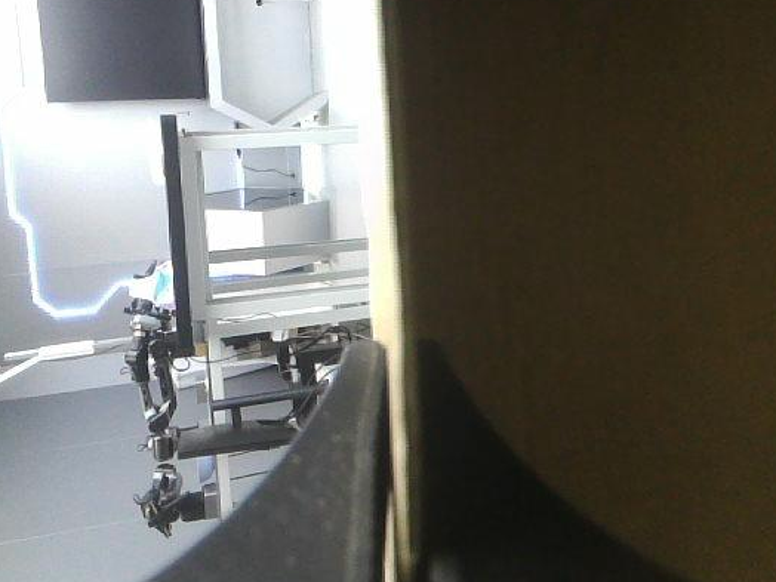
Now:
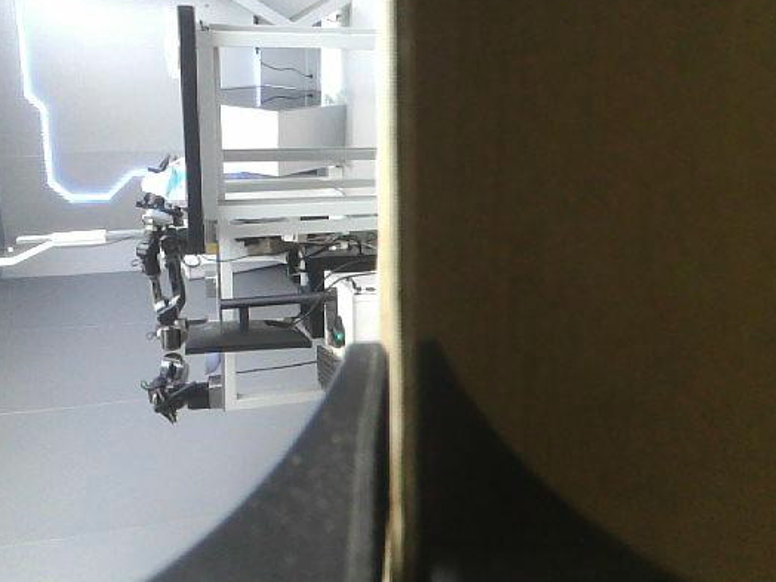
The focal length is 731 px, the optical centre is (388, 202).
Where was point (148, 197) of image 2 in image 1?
[136, 303]
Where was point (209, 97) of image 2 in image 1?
[194, 199]
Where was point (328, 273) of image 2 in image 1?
[318, 366]
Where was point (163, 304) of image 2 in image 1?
[154, 411]
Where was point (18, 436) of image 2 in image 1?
[7, 566]
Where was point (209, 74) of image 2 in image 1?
[193, 178]
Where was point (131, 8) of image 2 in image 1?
[114, 123]
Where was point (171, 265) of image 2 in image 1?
[160, 371]
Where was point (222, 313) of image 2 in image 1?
[214, 415]
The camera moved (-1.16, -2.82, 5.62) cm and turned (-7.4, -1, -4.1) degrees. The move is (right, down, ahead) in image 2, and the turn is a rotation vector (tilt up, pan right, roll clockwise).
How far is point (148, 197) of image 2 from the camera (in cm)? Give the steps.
Match in image 1: (136, 303)
Lens distortion: small
Corrected for the turn = (136, 303) rotated by (7.4, 1, 4.1) degrees = (149, 190)
Shift in y = 190 - 197 = -7 px, too small to triangulate
Depth by eye ≈ 262.1 cm
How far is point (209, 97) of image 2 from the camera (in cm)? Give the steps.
Match in image 1: (194, 199)
Lens distortion: small
Corrected for the turn = (194, 199) rotated by (7.4, 1, 4.1) degrees = (210, 91)
Shift in y = 91 - 97 = -6 px, too small to triangulate
Depth by eye ≈ 224.8 cm
